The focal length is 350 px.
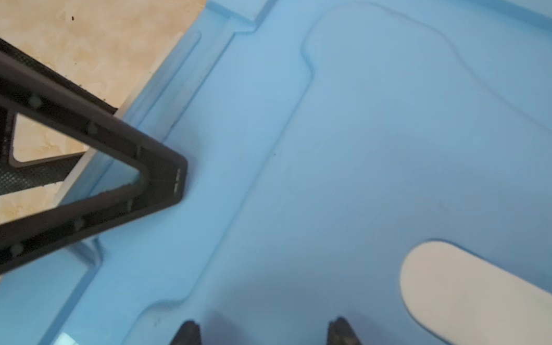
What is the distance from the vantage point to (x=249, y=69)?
132 millimetres

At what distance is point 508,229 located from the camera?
11.2 centimetres

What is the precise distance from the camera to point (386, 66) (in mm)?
128

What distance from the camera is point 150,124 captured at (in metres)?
0.125

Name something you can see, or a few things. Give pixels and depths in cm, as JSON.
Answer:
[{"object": "blue lid", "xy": [468, 130], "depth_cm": 12.0}]

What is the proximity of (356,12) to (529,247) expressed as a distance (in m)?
0.094

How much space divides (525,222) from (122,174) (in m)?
0.130

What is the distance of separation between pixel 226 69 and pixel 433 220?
8.7cm

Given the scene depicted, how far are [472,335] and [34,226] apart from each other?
0.397 ft

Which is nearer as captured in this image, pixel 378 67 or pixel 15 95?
pixel 15 95

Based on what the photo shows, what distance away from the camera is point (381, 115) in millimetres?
123

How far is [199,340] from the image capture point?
9.6 cm

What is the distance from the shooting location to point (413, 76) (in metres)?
0.127

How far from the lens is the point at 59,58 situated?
0.344 meters

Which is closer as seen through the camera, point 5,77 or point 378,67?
point 5,77

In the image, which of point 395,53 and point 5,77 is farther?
point 395,53

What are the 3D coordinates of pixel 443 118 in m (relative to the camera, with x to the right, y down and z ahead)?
(0.057, -0.018, 0.122)

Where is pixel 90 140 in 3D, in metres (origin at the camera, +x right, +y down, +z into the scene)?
(-0.051, -0.008, 0.093)
